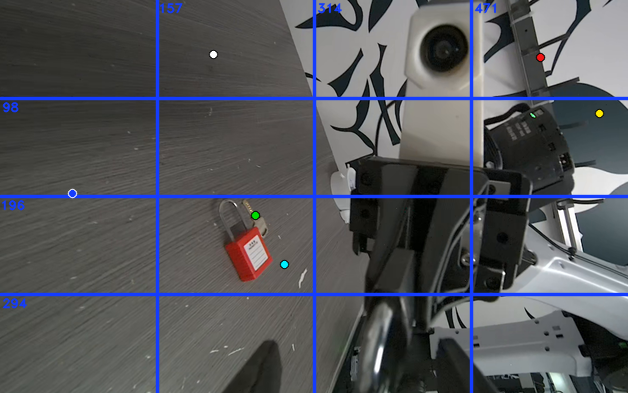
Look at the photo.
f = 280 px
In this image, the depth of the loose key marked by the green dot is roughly 0.388 m.
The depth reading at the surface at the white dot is 0.399 m.
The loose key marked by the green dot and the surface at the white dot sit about 0.206 m from each other.
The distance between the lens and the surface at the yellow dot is 0.484 m.
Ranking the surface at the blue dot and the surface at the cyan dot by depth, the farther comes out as the surface at the cyan dot.
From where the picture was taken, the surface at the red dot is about 0.483 m away.
